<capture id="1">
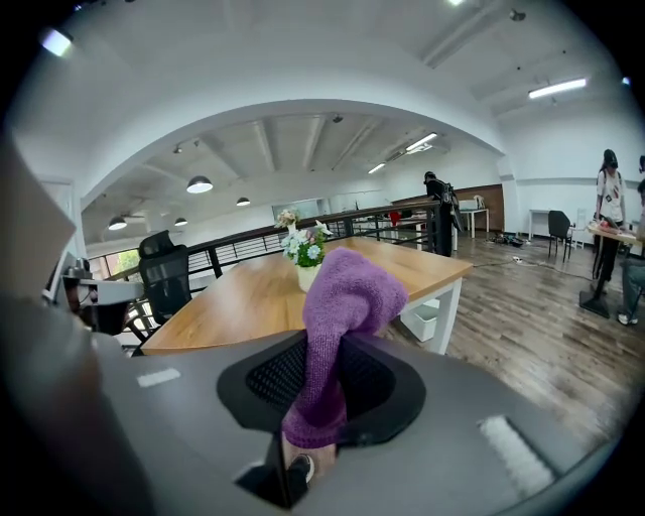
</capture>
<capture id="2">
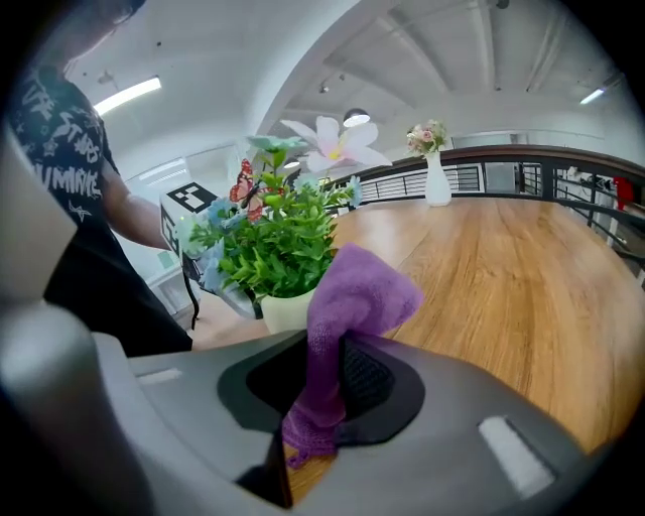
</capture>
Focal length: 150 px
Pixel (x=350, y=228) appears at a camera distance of 532 millimetres.
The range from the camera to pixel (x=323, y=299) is 102 millimetres.
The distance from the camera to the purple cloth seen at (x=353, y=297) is 101 millimetres.
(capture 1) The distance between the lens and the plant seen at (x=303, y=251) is 405 millimetres.
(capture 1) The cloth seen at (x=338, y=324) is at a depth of 96 millimetres.
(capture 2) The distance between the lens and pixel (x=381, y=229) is 432 millimetres.
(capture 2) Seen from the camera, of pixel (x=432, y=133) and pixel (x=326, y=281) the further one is pixel (x=432, y=133).
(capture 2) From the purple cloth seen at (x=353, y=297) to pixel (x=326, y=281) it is 22 millimetres.
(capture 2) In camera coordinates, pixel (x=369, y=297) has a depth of 102 millimetres.
